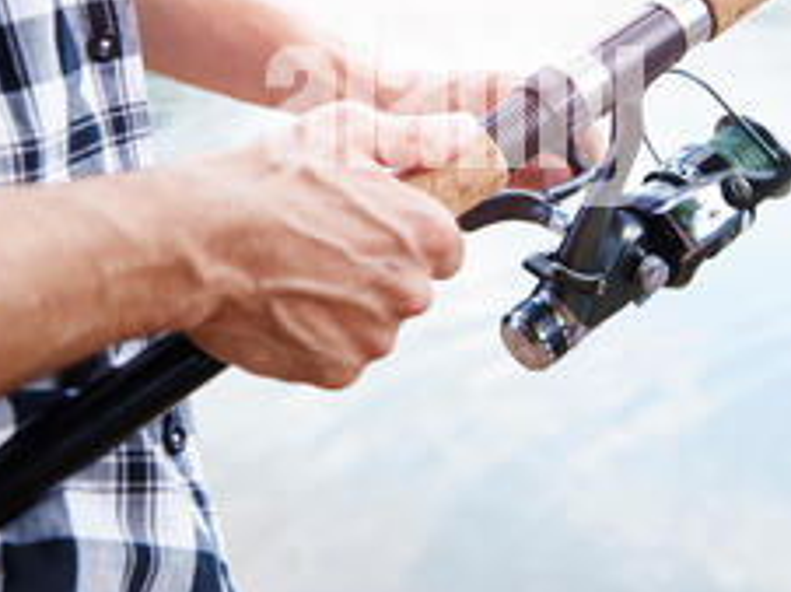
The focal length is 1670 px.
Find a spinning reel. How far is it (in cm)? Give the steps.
Position in the image: (635, 225)
Edges: (502, 320), (771, 134)
Size in pixels = sqrt((771 - 502)^2 + (320 - 134)^2) = 327 px
Real size: about 12.5 cm
Distance = focal length * real size / size in pixels = 1670 * 12.5 / 327 = 63.8 cm
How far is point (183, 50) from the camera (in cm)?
69.4
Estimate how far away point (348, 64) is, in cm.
70.5
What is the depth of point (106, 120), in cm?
56.7
